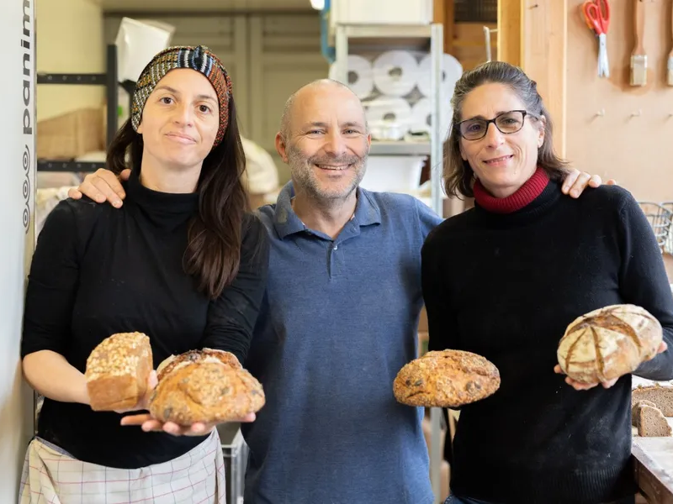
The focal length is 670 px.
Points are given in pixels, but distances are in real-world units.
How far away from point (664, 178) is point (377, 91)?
1.31 metres

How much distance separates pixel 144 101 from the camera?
1.46 metres

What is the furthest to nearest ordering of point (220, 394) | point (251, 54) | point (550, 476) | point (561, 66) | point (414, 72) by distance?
point (251, 54)
point (414, 72)
point (561, 66)
point (550, 476)
point (220, 394)

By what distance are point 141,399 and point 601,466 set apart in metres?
0.94

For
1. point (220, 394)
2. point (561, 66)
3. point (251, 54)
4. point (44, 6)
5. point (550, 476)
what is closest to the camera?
point (220, 394)

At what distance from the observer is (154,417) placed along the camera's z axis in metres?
1.17

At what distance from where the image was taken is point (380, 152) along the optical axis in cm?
310

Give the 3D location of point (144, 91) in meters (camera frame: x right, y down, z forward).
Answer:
(-0.42, -0.35, 1.46)

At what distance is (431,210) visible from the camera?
1.93 m

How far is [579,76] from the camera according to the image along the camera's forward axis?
2.65 meters

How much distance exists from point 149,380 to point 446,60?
2.68 meters

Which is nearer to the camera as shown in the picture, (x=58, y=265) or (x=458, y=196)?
(x=58, y=265)

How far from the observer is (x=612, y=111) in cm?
266

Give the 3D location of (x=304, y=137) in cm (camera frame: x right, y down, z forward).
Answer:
(-8, -30, 173)

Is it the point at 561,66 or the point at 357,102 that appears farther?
the point at 561,66

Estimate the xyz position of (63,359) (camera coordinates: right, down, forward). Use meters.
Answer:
(-0.54, 0.21, 1.32)

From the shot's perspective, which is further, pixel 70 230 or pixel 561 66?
pixel 561 66

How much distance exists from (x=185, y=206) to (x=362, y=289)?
19.3 inches

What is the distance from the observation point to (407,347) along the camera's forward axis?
5.62 ft

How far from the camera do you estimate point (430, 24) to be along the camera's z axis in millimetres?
3098

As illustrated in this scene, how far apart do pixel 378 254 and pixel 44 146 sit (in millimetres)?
2580

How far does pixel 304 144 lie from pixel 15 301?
30.9 inches

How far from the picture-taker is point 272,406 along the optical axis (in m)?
1.65
